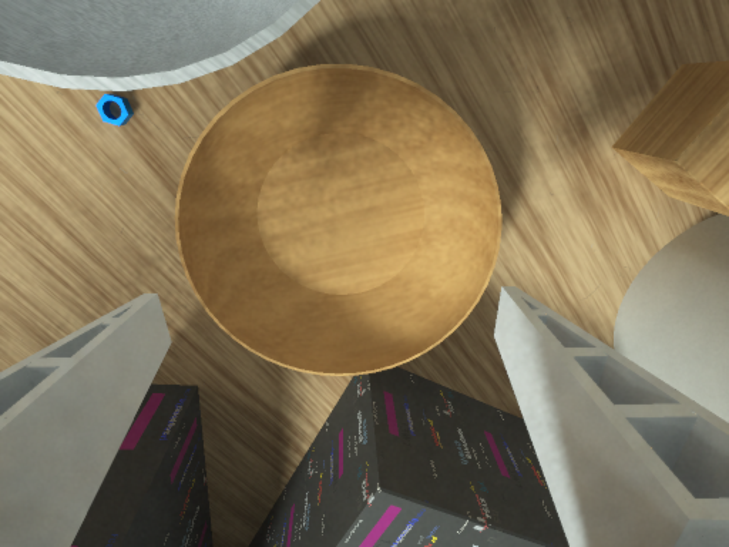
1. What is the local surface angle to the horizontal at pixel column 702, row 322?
roughly 87°
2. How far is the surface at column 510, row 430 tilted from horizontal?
roughly 90°
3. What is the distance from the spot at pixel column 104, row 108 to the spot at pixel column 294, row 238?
roughly 3.2 inches
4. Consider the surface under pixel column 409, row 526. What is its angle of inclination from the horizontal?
roughly 0°
